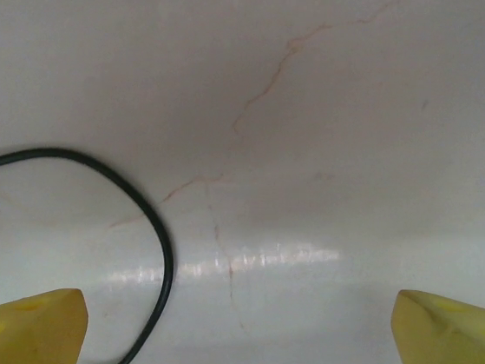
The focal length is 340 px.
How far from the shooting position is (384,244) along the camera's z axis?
0.11 m

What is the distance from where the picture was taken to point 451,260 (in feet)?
0.38

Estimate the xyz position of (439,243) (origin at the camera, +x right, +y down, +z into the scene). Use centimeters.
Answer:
(6.5, 2.0, 11.3)

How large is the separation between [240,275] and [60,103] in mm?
81

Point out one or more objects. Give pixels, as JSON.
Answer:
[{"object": "cable", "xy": [166, 256]}]

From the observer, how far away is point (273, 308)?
0.403 feet

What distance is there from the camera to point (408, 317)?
8.8 centimetres

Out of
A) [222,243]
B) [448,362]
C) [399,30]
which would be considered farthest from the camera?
[222,243]

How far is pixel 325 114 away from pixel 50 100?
0.274 ft

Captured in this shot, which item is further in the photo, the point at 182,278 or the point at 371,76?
the point at 182,278

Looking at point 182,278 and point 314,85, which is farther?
point 182,278

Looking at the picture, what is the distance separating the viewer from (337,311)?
122mm

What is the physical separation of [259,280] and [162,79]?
0.07 meters

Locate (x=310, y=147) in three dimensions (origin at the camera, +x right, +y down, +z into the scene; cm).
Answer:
(2.1, -1.1, 10.5)

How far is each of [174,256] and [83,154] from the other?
45 mm

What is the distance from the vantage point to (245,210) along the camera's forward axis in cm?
11.2

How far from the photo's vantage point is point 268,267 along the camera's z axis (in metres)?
0.12

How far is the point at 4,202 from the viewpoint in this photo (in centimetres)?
11.3
